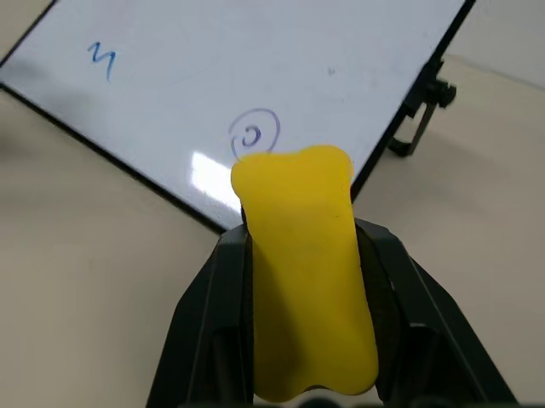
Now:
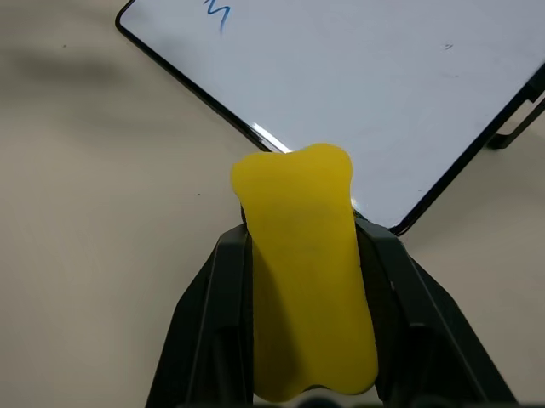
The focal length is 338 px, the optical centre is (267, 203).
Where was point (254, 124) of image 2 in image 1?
[153, 173]
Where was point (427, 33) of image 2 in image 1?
[310, 61]
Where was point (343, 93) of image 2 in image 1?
[238, 130]
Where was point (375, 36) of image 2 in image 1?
[261, 68]
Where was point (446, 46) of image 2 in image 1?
[329, 72]
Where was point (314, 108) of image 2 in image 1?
[211, 148]
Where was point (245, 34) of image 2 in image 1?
[135, 79]
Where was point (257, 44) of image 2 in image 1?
[148, 89]
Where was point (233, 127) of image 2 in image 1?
[134, 178]
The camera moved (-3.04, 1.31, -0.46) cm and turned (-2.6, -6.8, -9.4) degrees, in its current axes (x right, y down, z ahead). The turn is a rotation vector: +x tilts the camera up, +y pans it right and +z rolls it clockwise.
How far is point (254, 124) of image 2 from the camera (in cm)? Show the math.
Match in image 1: (153, 173)
Lens distortion: small
With the camera's turn undone = (153, 173) rotated by (2.6, 6.8, 9.4) degrees = (203, 144)
Disparity in x = 203 - 254 = -51 px
Pixels from centre = 203 - 267 = -64 px
Depth = (focal length * move right - pixels from centre * move ahead) / disparity = (338 * (-3.04) - (-64) * (-0.46)) / (-51) = (-1027.52 - 29.44) / (-51) = -1056.96 / (-51) = 20.7 cm
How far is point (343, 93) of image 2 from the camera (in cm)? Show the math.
Match in image 1: (238, 130)
Lens distortion: small
With the camera's turn undone = (238, 130) rotated by (2.6, 6.8, 9.4) degrees = (292, 113)
Disparity in x = 292 - 343 = -51 px
Pixels from centre = 292 - 267 = 25 px
Depth = (focal length * move right - pixels from centre * move ahead) / disparity = (338 * (-3.04) - 25 * (-0.46)) / (-51) = (-1027.52 - (-11.5)) / (-51) = -1016.02 / (-51) = 19.9 cm
